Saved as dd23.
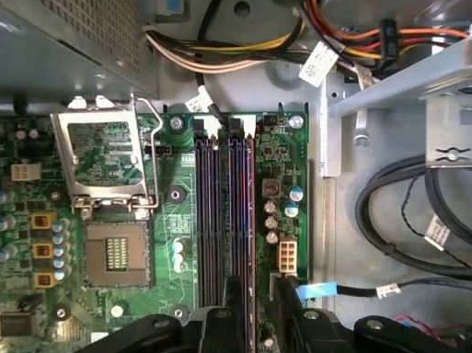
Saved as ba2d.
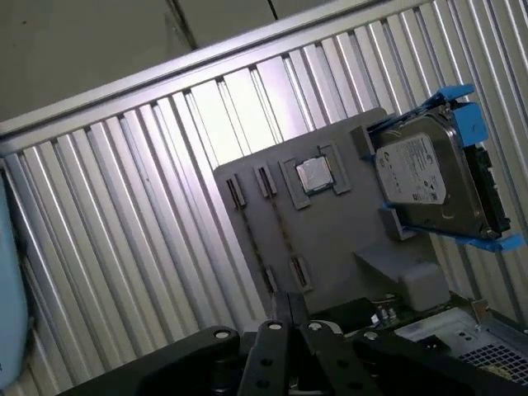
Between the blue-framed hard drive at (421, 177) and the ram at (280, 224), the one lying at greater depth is the ram.
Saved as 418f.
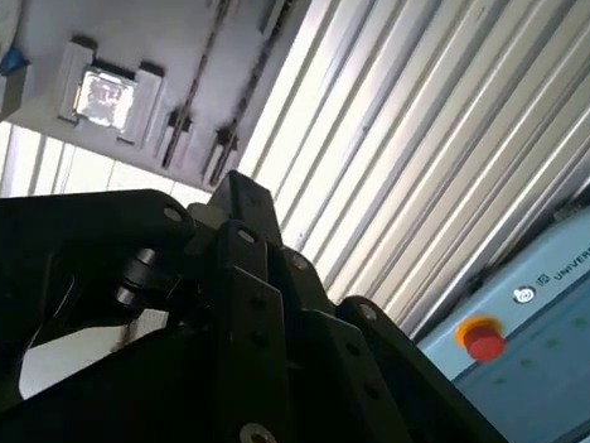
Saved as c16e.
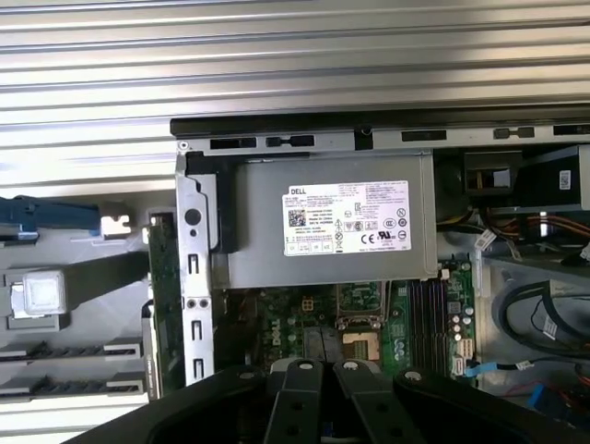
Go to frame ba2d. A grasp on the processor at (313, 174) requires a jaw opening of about 3.4 centimeters.
